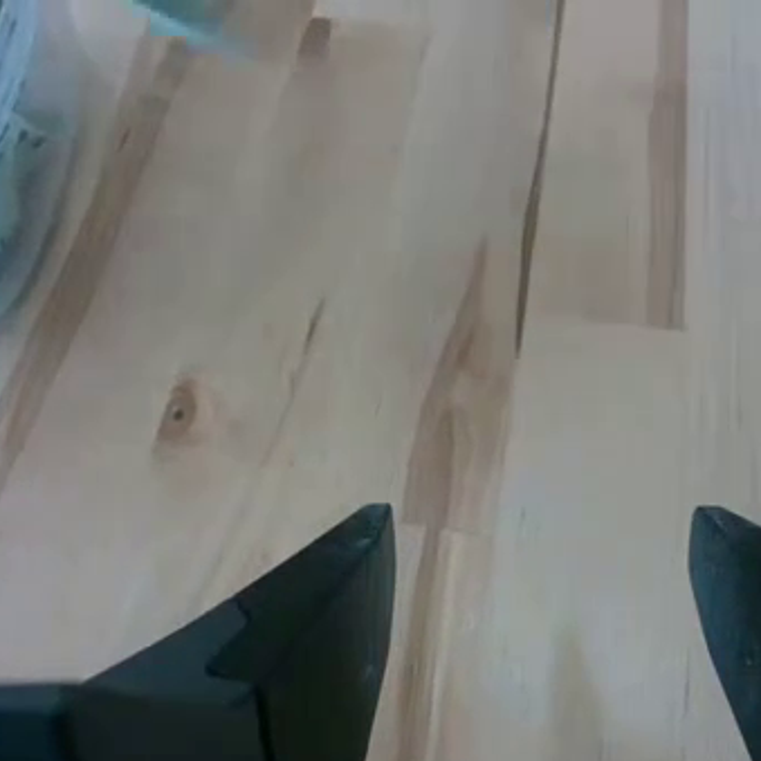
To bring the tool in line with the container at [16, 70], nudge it left.
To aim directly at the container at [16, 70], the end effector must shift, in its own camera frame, up.
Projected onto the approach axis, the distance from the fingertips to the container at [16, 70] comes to 104 millimeters.
